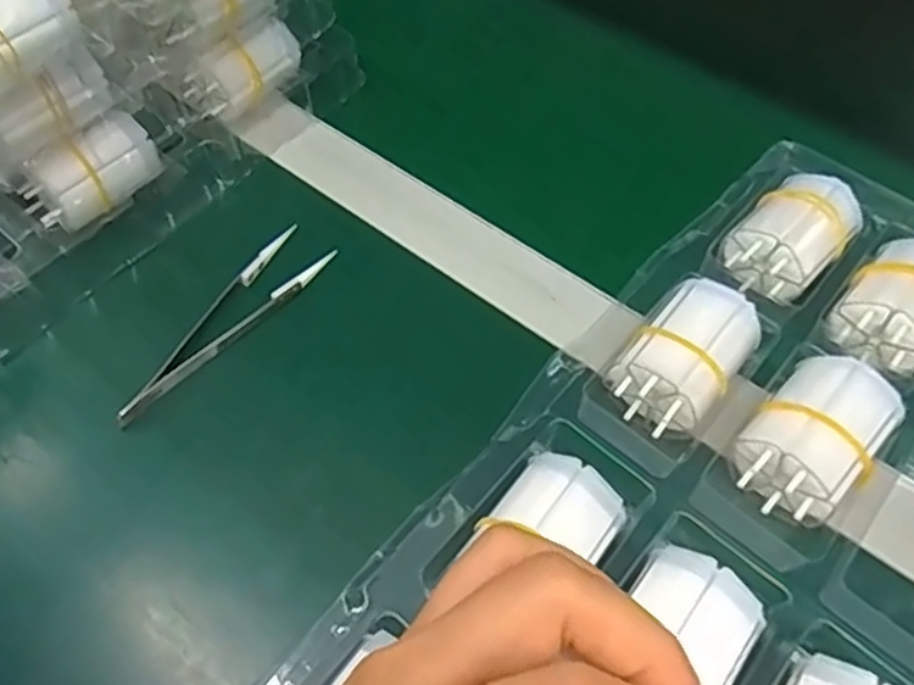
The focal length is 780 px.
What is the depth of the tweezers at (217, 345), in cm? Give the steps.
Edge pixels: (120, 426), (337, 251)
Real span across the view ~ 12.7 cm
Span in pixels = sqrt((337 - 120)**2 + (426 - 251)**2) = 279 px
Distance = focal length * real span / span in pixels = 780 * 12.7 / 279 = 35.5 cm
